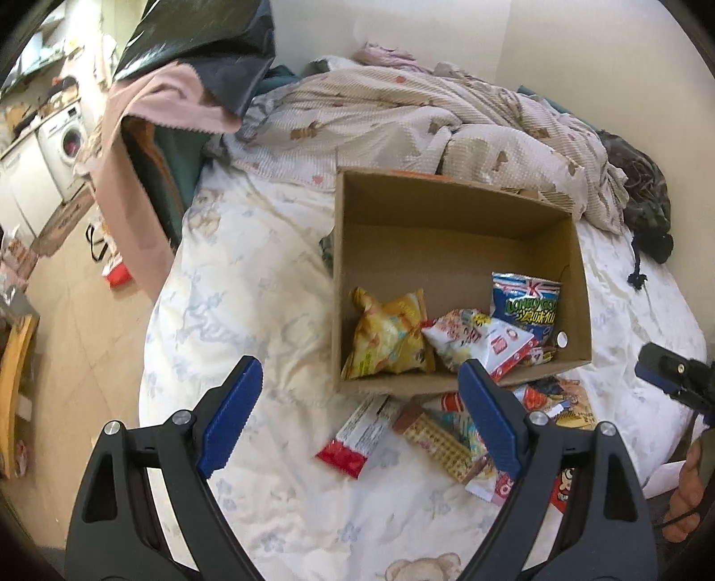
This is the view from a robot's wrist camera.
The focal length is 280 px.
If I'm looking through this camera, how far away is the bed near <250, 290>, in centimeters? 32.9cm
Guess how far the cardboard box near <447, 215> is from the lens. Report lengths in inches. 11.6in
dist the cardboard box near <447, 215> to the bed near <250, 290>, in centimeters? 25.4cm
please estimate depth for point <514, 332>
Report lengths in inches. 9.4in
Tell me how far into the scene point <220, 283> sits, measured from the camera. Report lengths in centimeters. 33.0cm
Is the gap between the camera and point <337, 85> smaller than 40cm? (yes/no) no
